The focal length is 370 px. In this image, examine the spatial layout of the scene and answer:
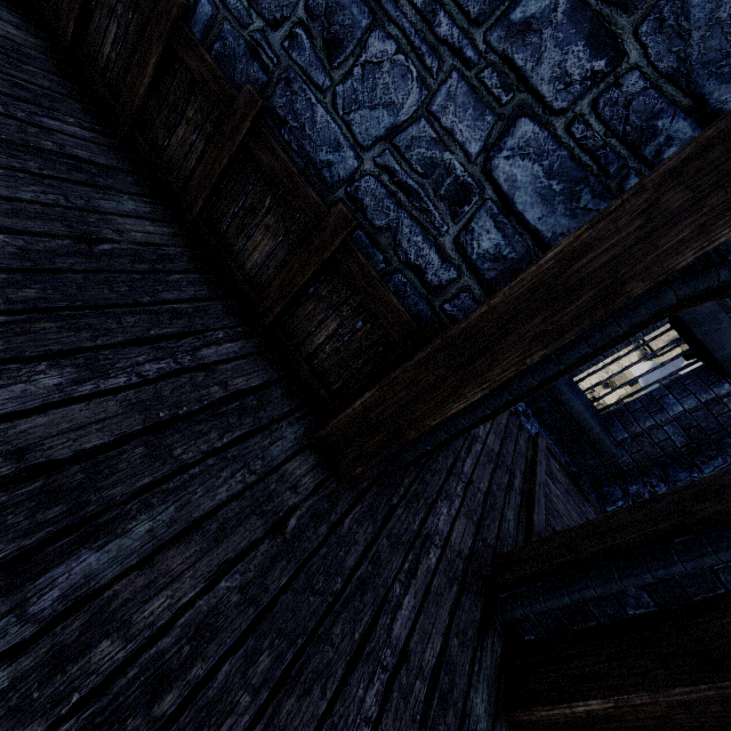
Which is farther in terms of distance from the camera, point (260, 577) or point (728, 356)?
point (728, 356)

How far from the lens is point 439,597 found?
2.49 meters

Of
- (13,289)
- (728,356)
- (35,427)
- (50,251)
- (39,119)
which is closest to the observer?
(35,427)

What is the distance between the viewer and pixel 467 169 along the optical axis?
1951mm

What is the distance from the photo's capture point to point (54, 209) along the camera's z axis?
2.13 meters

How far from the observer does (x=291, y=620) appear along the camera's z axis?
1.72m

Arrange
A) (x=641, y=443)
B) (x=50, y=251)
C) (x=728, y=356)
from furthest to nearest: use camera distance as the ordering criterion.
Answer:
(x=641, y=443) > (x=728, y=356) > (x=50, y=251)

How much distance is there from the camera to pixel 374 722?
5.65ft

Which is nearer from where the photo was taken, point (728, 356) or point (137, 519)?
point (137, 519)

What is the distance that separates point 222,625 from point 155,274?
204cm

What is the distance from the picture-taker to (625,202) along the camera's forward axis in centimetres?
149

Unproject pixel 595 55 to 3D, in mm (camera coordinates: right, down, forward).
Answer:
(1027, -1384, 1631)

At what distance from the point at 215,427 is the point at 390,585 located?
1.43 metres

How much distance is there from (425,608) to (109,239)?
3094 mm

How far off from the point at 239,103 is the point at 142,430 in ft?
6.97

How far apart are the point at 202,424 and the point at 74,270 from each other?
3.64 ft

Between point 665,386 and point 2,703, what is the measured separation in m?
8.36

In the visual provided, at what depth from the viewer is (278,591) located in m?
1.76

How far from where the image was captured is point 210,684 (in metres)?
1.38

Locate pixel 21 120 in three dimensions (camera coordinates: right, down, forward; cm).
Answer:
(-222, -158, 236)

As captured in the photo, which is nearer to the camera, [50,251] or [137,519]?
[137,519]

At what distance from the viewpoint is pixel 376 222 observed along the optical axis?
2.23 m

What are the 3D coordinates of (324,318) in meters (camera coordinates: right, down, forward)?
(-0.28, -0.33, 2.54)
